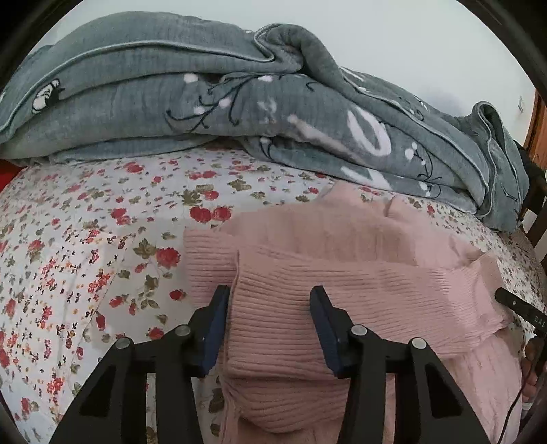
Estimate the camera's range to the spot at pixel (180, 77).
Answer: 19.4 centimetres
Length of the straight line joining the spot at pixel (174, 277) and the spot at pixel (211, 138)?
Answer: 25.3 centimetres
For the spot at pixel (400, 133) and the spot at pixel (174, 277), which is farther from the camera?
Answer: the spot at pixel (400, 133)
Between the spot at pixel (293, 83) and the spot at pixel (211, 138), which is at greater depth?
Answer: the spot at pixel (211, 138)
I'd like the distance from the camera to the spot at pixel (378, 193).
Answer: 29.0 centimetres
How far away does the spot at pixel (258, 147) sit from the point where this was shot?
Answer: 28.8 centimetres
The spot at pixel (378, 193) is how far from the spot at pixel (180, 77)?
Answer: 33.1 centimetres
